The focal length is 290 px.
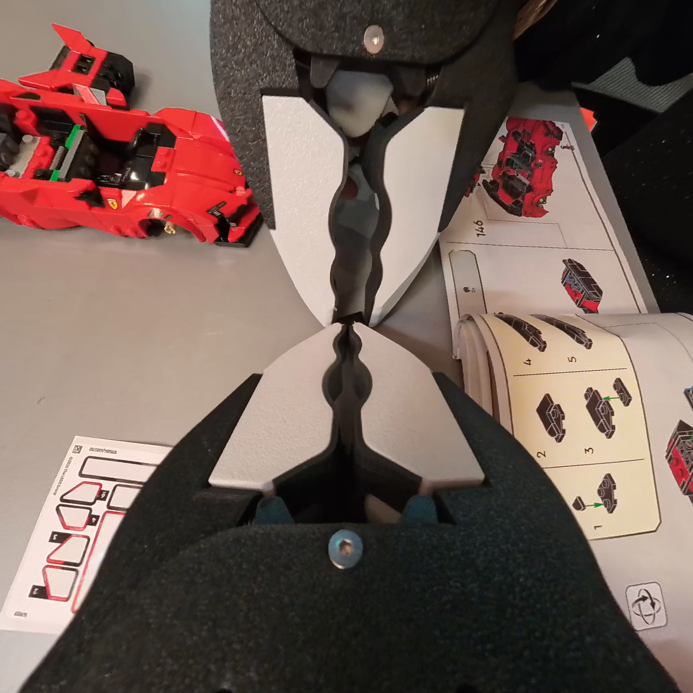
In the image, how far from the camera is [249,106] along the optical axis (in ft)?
0.30

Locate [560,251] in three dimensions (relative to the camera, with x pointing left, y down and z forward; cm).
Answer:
(-13.7, -6.1, 18.6)

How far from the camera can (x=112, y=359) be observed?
0.14m

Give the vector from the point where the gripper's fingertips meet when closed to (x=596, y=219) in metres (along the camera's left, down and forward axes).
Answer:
(-0.172, -0.078, 0.055)

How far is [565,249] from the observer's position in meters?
0.19

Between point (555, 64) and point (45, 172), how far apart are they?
354mm

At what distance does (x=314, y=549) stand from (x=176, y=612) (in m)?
0.02

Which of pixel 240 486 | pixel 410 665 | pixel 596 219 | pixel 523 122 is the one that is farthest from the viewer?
pixel 523 122

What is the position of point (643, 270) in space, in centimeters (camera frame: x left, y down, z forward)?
(-19.5, -5.0, 19.1)

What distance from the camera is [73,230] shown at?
0.509 ft

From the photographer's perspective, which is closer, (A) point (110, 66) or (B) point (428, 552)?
(B) point (428, 552)

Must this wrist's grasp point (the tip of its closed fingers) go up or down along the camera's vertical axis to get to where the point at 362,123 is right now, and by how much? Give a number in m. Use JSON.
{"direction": "up", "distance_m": 0.082}

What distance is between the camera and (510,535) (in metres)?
0.06

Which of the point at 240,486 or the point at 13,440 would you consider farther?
the point at 13,440

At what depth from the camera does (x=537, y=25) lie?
7.88 inches

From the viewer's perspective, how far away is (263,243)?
6.55 inches

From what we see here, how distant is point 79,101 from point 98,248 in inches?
2.88

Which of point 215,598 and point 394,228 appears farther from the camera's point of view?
point 394,228

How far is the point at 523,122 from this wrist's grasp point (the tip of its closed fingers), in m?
0.23

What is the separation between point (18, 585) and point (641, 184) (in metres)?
0.40

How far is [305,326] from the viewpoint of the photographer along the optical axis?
0.504 feet

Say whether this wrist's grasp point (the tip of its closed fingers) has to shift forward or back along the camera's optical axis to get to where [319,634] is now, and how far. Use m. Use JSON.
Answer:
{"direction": "back", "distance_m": 0.103}

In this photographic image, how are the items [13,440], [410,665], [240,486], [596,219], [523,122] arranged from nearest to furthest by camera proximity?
[410,665], [240,486], [13,440], [596,219], [523,122]

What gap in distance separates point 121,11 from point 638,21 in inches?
14.33

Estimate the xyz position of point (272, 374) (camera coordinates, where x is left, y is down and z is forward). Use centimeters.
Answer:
(2.4, 0.9, 9.6)

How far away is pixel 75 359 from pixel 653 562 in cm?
26.8

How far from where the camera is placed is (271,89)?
9.0 centimetres
